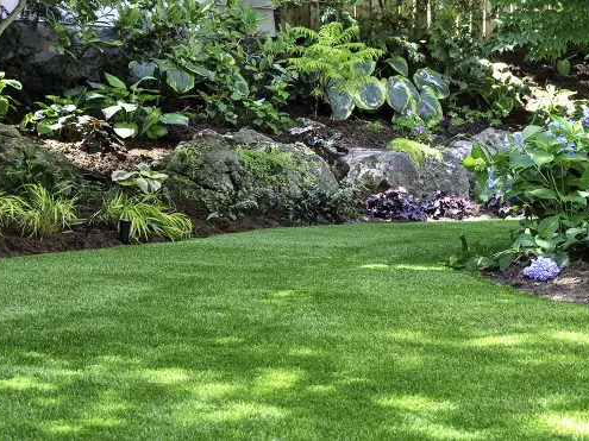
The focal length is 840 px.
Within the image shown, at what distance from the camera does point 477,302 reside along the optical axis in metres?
4.25

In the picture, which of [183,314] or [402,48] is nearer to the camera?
[183,314]

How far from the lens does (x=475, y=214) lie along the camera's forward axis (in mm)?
9422

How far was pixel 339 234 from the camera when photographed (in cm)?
721

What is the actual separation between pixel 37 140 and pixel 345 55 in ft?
14.7

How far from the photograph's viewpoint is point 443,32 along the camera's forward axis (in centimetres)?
1288

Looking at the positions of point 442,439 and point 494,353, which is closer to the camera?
point 442,439

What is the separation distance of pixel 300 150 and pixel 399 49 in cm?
402

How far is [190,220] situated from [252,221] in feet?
2.38

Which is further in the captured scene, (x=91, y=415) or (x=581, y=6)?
(x=581, y=6)

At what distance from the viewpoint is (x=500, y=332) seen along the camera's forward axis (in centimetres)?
362

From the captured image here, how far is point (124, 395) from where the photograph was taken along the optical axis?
2.73m

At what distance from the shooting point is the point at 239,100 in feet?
35.1

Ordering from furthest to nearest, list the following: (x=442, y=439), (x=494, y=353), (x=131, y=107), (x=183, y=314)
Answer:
1. (x=131, y=107)
2. (x=183, y=314)
3. (x=494, y=353)
4. (x=442, y=439)

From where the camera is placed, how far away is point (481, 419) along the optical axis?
2544 mm

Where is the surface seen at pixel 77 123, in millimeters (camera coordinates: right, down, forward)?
(-2342, -1056, 8954)

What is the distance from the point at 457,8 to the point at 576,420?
11582mm

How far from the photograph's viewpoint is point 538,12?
4804 millimetres

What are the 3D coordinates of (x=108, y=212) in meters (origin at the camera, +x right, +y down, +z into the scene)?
(-1.56, -0.07, 6.98)

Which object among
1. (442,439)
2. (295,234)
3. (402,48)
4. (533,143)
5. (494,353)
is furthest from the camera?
(402,48)

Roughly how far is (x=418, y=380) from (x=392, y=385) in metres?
0.11

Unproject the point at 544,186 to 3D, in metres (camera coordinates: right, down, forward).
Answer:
(1.47, -0.20, 4.99)

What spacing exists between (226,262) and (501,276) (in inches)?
69.8
